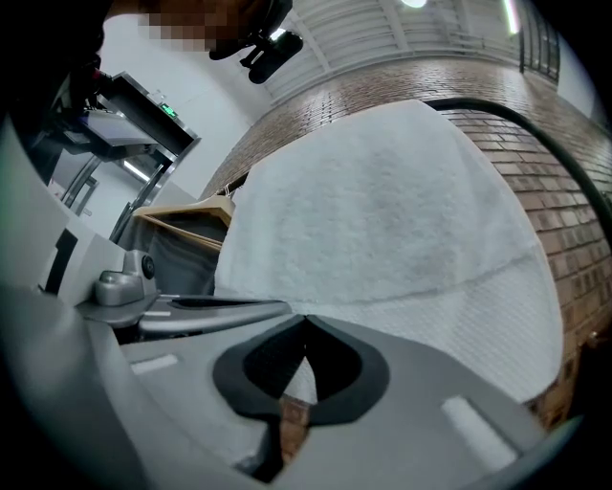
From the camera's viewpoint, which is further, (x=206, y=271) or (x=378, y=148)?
(x=206, y=271)

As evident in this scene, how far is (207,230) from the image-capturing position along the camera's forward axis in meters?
0.364

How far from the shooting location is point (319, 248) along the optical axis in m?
0.145

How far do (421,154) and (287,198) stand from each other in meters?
0.174

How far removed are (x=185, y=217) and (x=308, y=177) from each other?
368 mm

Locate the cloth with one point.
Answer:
(382, 211)

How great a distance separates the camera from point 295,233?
16.8 centimetres

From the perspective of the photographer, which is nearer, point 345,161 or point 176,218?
point 345,161

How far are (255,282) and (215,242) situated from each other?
0.848 ft

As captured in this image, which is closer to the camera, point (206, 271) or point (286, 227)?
point (286, 227)

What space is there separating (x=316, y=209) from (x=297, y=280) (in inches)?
3.29

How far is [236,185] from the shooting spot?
38.8cm

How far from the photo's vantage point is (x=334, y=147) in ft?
0.615

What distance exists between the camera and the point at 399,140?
0.136 meters

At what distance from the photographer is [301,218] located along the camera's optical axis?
17.2cm

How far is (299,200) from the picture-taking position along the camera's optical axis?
0.184 meters

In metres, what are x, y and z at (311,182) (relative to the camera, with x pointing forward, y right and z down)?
(0.185, 0.006, -0.082)

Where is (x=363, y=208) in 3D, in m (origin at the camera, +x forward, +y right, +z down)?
(0.136, 0.056, -0.035)
